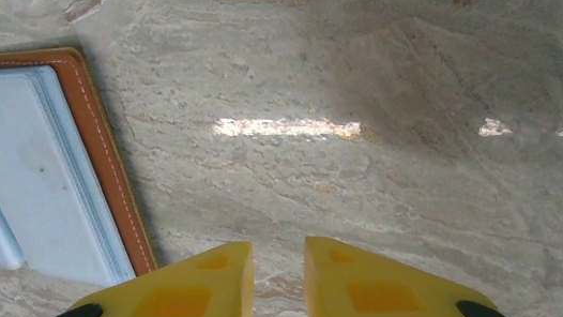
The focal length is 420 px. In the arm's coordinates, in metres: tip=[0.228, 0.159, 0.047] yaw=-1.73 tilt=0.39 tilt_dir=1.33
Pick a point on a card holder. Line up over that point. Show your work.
Card holder: pixel (12, 118)
Going straight down, the gripper lands at: (324, 172)
Gap right in the image ~ -0.113 m
Gap up in the image ~ 0.007 m
Image right, in the arm's axes = (cos(yaw), sin(yaw)) = (cos(-1.73), sin(-1.73)) = (-0.159, -0.987)
Image up, in the arm's axes = (-sin(yaw), cos(yaw)) = (0.987, -0.159)
Move = gap right * image right + gap up * image up = -0.113 * (-0.159, -0.987) + 0.007 * (0.987, -0.159) = (0.025, 0.110) m
Goal = tip + move = (0.228, 0.159) + (0.025, 0.110) = (0.253, 0.269) m
Distance to move = sqrt(0.025**2 + 0.110**2) = 0.113 m
Lined up before moving (within 0.02 m)? 0.113 >= 0.02, so no
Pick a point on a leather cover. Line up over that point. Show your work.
Leather cover: pixel (66, 61)
Going straight down, the gripper lands at: (324, 172)
Gap right in the image ~ -0.084 m
Gap up in the image ~ 0.030 m
Image right, in the arm's axes = (cos(yaw), sin(yaw)) = (cos(-1.73), sin(-1.73)) = (-0.159, -0.987)
Image up, in the arm's axes = (-sin(yaw), cos(yaw)) = (0.987, -0.159)
Move = gap right * image right + gap up * image up = -0.084 * (-0.159, -0.987) + 0.030 * (0.987, -0.159) = (0.043, 0.078) m
Goal = tip + move = (0.228, 0.159) + (0.043, 0.078) = (0.271, 0.237) m
Distance to move = sqrt(0.043**2 + 0.078**2) = 0.089 m
Lined up before moving (within 0.02 m)? 0.089 >= 0.02, so no
